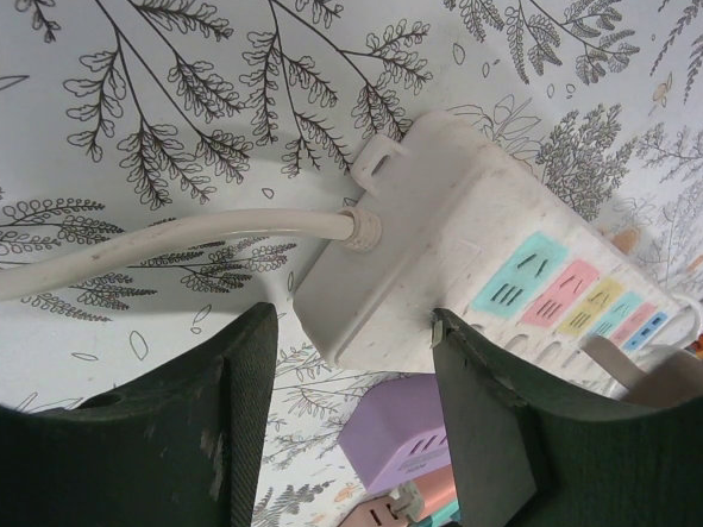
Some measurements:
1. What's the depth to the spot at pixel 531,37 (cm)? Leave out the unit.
13.6
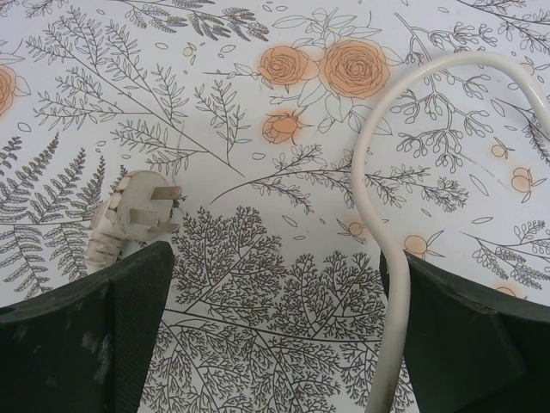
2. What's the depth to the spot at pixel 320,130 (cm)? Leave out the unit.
18.4
